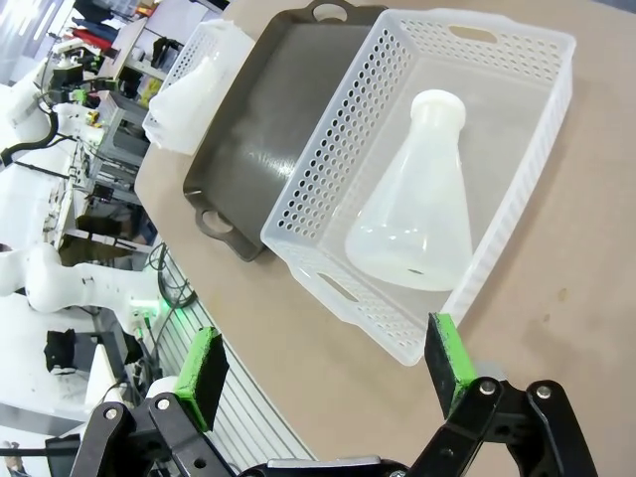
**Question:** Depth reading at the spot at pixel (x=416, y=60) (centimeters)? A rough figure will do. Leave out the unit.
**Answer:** 37

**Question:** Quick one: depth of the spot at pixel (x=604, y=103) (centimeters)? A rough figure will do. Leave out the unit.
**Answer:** 23

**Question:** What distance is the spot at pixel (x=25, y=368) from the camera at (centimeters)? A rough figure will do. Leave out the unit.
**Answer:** 180

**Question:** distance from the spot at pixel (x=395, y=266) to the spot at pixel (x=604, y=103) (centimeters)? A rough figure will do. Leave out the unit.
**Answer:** 25

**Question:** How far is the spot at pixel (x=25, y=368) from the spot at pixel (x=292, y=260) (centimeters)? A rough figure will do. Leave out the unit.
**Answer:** 263

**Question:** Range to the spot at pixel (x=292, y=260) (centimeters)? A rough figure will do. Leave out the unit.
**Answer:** 34

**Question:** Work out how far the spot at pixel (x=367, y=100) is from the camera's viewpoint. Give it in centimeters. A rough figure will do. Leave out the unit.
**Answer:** 37

